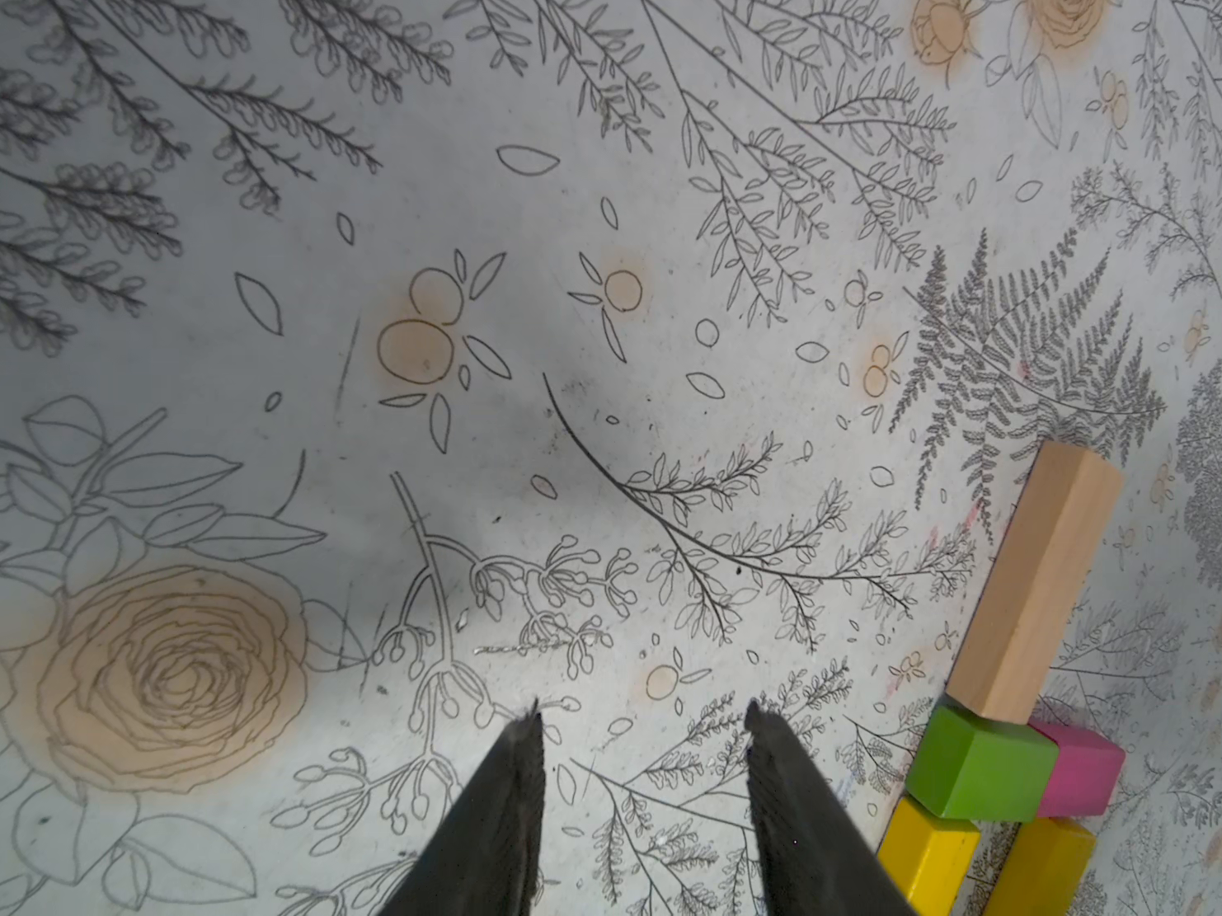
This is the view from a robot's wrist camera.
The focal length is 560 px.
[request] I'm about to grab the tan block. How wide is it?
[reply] Approximately 0.030 meters.
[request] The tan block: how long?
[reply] Approximately 0.087 meters.
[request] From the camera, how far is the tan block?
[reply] Approximately 0.179 meters.
